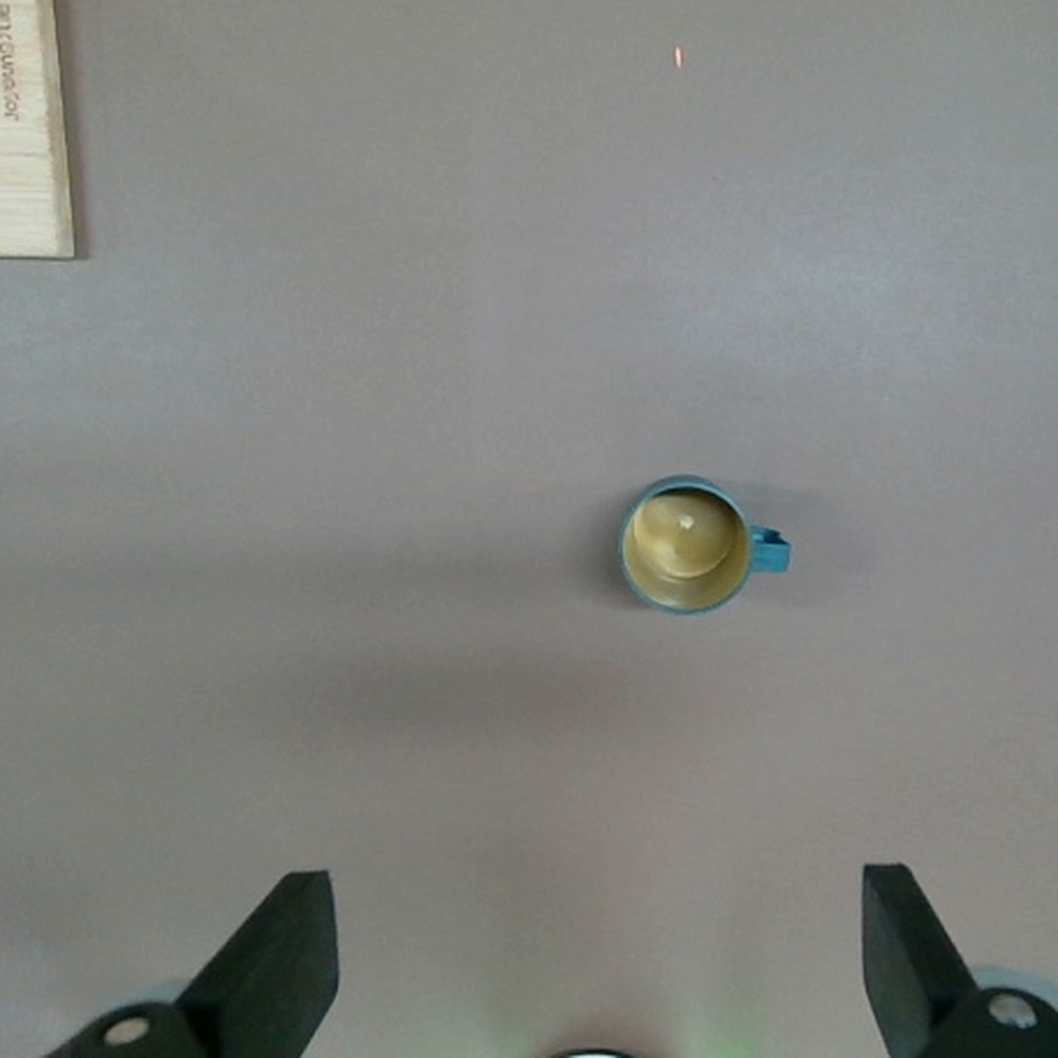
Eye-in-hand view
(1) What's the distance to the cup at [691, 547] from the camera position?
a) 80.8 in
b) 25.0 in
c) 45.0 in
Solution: b
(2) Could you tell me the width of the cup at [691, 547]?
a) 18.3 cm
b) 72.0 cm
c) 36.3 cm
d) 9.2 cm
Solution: d
